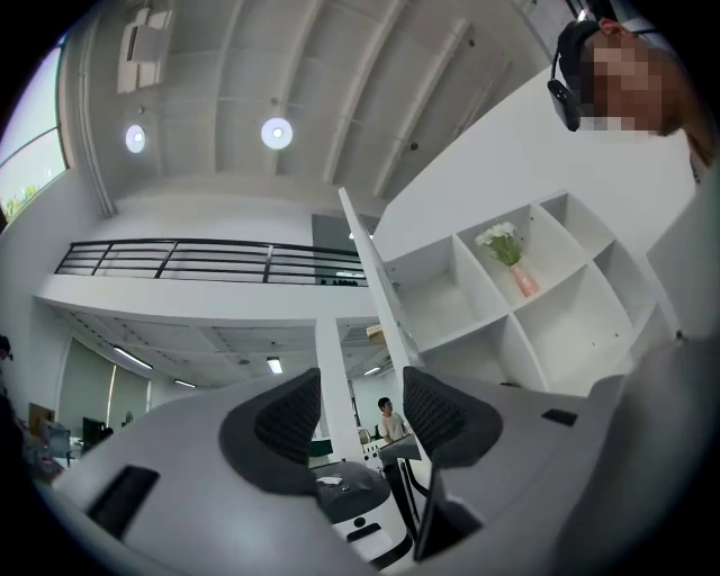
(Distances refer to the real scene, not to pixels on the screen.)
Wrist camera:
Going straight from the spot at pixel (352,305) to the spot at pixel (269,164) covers 3.5 m.
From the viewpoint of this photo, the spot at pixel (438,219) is 1.4 m away.
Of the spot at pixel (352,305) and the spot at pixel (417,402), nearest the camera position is the spot at pixel (417,402).
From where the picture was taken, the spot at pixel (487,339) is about 0.5 m away.
